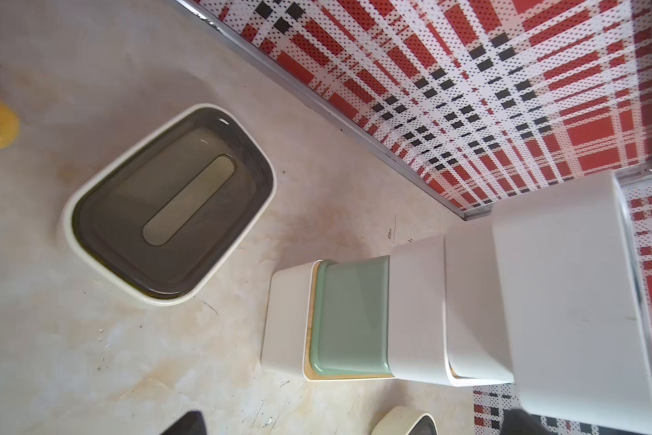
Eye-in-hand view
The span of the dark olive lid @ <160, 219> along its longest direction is 0.187 meters.
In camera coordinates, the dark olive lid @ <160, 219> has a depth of 0.280 meters.
